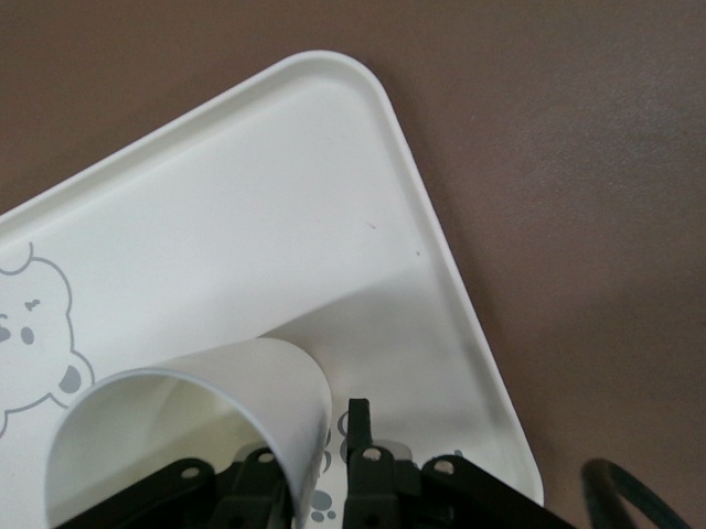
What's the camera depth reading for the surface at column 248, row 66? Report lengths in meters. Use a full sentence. The z-distance from the camera to the surface at column 248, row 66 is 0.192 m.
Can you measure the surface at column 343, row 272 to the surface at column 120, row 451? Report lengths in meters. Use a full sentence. The surface at column 343, row 272 and the surface at column 120, row 451 sit about 0.104 m from each other.
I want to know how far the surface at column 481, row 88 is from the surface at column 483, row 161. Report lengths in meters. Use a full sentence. The vector from the surface at column 481, row 88 to the surface at column 483, row 161 has a length of 0.029 m.
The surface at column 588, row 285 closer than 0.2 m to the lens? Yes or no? Yes.
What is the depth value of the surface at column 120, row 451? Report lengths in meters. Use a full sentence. The camera is separated from the surface at column 120, row 451 by 0.141 m.
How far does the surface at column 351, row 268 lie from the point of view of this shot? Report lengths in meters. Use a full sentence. The depth of the surface at column 351, row 268 is 0.185 m.
